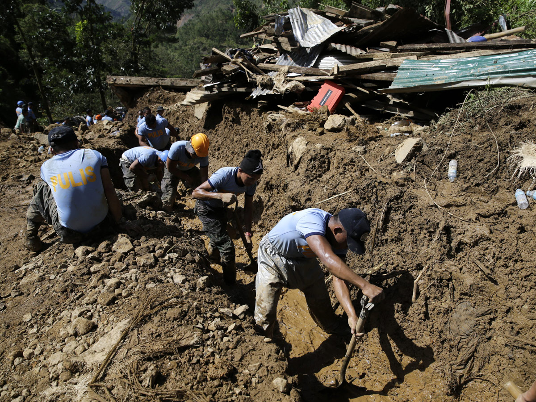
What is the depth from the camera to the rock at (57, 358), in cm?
235.5
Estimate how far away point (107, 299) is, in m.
2.826
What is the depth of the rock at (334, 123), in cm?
530.5
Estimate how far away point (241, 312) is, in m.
2.945
